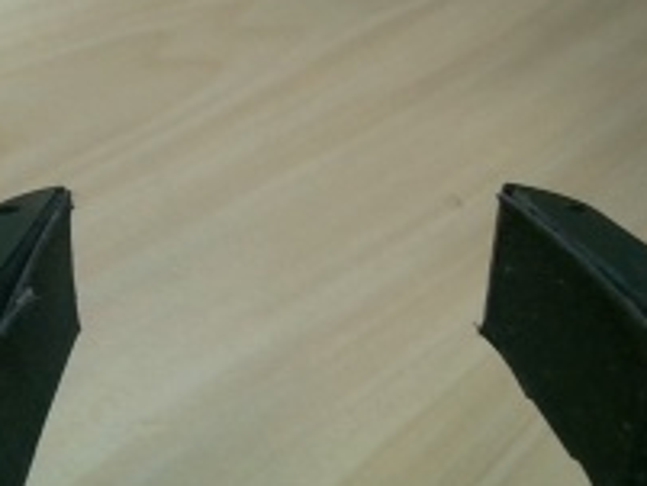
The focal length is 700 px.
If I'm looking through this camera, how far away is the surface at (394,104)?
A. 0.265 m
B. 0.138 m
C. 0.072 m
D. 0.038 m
A
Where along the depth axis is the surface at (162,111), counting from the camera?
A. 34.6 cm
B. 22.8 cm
B
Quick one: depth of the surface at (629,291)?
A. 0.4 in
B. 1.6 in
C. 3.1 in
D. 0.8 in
C
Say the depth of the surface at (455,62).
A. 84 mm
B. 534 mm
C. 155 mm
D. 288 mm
D
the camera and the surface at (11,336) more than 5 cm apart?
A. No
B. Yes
B
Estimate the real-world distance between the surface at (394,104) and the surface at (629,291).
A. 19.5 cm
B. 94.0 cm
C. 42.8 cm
A
